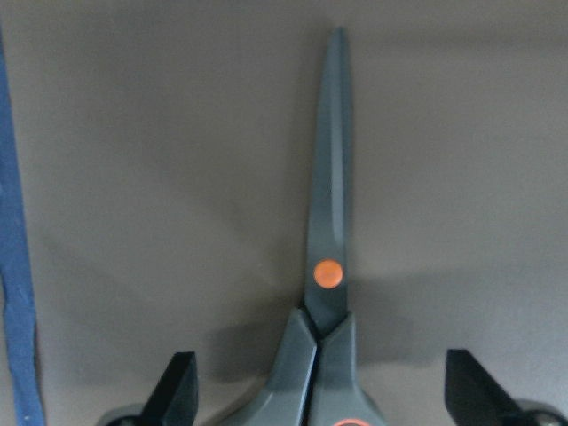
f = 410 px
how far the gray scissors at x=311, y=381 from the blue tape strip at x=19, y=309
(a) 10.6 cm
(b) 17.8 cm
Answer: (a)
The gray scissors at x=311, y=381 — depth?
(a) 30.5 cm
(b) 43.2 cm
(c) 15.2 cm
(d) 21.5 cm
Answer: (c)
